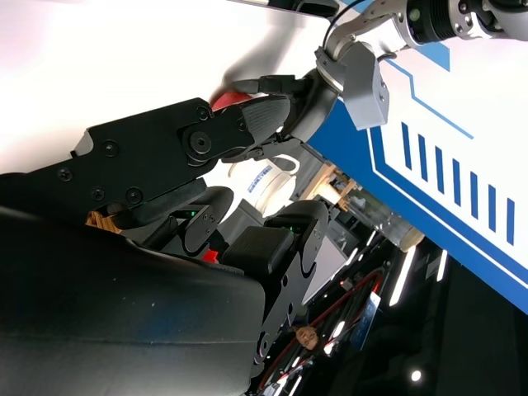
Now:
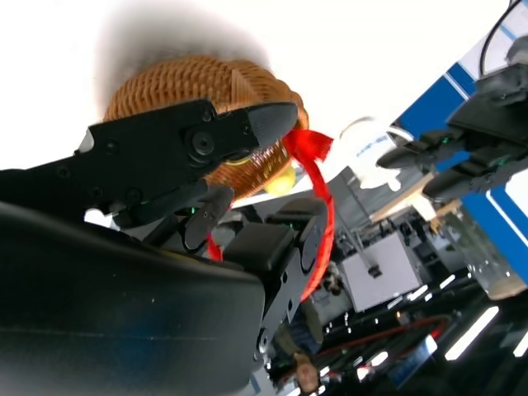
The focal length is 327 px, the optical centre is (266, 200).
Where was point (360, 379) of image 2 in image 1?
[329, 353]
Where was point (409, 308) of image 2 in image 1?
[349, 273]
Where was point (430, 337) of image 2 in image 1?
[372, 292]
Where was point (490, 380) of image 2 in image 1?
[427, 309]
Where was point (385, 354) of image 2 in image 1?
[342, 322]
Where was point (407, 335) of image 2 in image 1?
[354, 298]
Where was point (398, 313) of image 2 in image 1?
[341, 281]
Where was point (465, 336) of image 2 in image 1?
[399, 280]
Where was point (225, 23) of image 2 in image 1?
[65, 148]
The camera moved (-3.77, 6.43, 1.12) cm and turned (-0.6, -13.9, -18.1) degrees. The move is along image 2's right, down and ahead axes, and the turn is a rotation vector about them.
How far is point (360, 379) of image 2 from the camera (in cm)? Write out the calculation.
Match in image 1: (329, 353)
Lens distortion: small
Corrected for the turn = (329, 353) rotated by (0.6, 13.9, 18.1) degrees = (360, 383)
Shift in y = 383 − 379 = 4 px, too small to triangulate
Estimated depth ≈ 433.3 cm
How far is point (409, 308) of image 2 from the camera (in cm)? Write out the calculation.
Match in image 1: (349, 273)
Lens distortion: small
Corrected for the turn = (349, 273) rotated by (0.6, 13.9, 18.1) degrees = (409, 313)
Shift in y = 313 − 308 = 5 px, too small to triangulate
Estimated depth ≈ 507.7 cm
